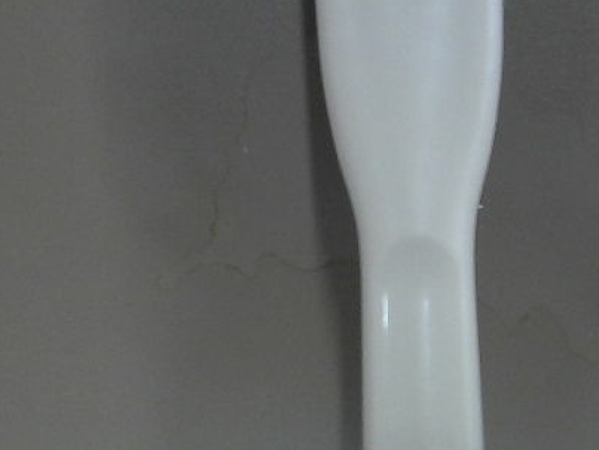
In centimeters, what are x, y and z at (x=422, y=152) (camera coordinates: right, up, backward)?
(2.3, 1.4, -12.8)

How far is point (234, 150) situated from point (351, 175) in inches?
3.09

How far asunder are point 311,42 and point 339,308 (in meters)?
0.079

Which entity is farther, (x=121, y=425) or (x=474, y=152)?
(x=121, y=425)

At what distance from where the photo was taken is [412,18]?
128mm

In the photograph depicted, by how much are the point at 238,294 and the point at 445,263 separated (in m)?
0.098

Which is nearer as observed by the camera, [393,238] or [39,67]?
[393,238]

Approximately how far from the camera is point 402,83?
0.128 m

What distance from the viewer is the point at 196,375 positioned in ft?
0.712

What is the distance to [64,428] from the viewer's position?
0.224 m

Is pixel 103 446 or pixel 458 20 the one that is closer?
pixel 458 20

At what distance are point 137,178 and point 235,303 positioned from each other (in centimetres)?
4.7

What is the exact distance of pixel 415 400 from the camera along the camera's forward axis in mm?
123

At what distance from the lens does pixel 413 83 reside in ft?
0.419

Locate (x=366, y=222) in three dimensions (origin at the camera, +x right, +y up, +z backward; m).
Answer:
(0.013, 0.001, -0.131)

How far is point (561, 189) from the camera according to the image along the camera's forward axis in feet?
0.648

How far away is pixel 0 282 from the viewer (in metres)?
0.218

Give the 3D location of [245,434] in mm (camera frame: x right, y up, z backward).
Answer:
(-17, -66, -219)

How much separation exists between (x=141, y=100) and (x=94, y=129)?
1.7 centimetres

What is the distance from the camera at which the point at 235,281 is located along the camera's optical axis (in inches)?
8.31

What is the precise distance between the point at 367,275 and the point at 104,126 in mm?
111
